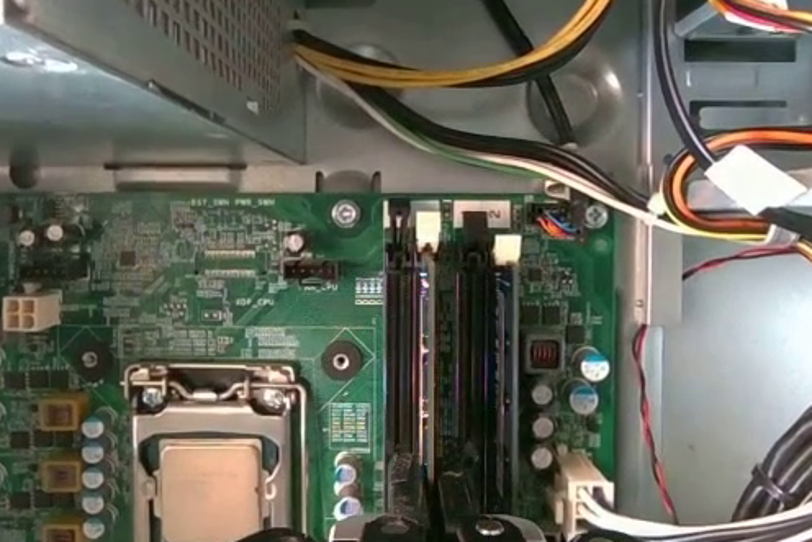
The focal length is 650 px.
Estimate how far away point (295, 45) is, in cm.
17.7
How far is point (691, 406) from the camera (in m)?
0.201
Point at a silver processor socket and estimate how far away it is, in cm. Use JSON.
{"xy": [212, 482], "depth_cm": 18.7}
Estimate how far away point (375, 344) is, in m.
0.190
